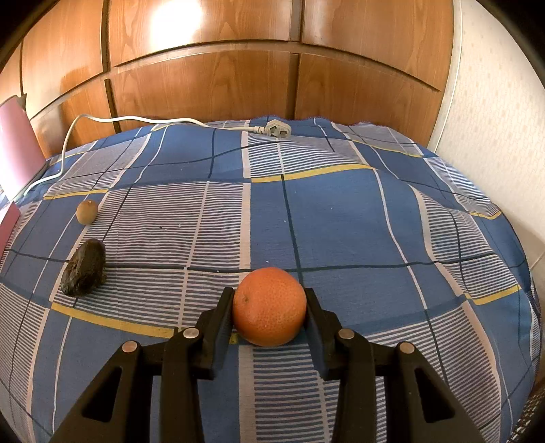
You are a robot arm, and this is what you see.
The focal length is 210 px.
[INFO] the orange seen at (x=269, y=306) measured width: 3.6 cm.
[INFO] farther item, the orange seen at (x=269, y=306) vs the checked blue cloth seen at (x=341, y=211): The checked blue cloth.
